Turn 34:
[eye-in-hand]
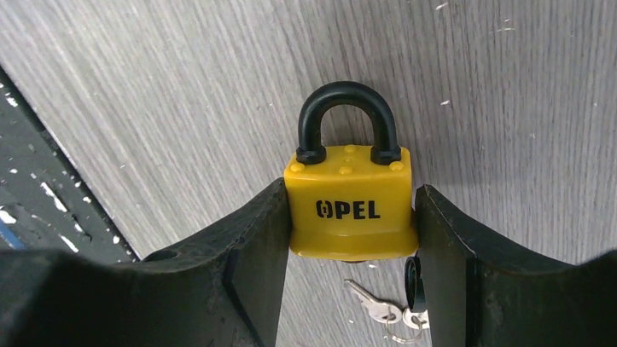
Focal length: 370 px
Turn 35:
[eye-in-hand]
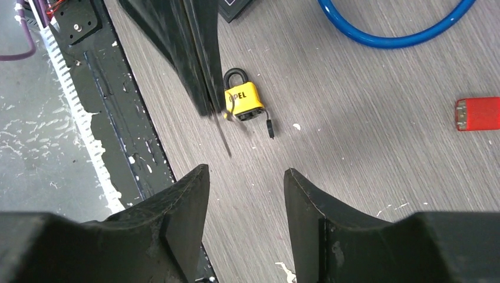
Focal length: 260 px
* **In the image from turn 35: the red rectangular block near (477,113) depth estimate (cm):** 25.5
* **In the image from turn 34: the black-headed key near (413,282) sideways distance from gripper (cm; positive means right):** 2.8
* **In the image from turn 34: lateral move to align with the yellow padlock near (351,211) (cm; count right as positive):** -0.1
